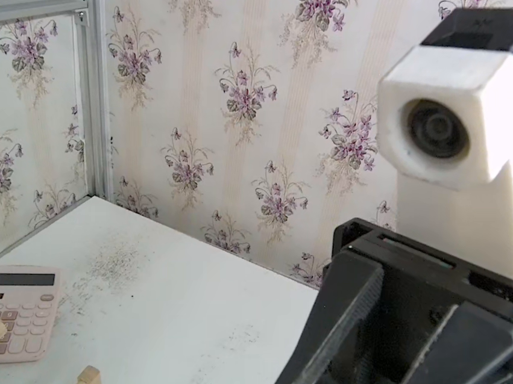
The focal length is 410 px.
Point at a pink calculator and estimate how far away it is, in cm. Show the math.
Location: (15, 297)
Edge pixels: (8, 265), (8, 362)
Span in pixels = 362 − 265 = 97 px
Actual span ≈ 15.3 cm
Depth = focal length × actual span ÷ span in pixels = 410 × 15.3 ÷ 97 = 64.7 cm
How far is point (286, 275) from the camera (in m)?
0.922
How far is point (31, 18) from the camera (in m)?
0.666
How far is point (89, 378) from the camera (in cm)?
42.7
